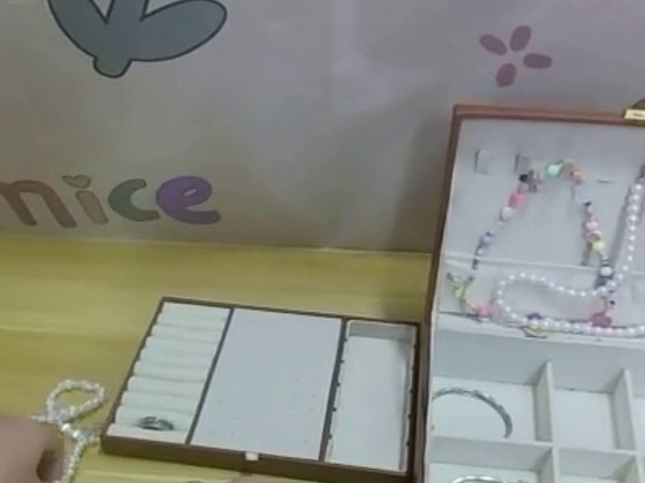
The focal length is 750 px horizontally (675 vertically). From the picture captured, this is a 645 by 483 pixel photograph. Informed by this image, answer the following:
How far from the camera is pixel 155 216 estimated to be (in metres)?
0.67

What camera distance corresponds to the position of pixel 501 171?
51.0 centimetres

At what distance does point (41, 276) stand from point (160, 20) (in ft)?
0.90

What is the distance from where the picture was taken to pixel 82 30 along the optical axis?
52.0 centimetres

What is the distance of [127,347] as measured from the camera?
56.7 cm

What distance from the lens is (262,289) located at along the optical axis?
63.5 centimetres

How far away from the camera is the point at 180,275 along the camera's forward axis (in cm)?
64.2

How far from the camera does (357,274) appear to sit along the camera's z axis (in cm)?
67.2

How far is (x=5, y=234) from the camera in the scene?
2.295 feet

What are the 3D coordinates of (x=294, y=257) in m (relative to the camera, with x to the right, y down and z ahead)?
(-0.026, 0.017, 0.688)

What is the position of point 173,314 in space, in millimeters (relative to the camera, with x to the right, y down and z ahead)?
(-120, 65, 593)

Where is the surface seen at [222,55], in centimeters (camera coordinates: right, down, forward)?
(-7.1, -14.5, 53.6)

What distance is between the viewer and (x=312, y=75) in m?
0.55
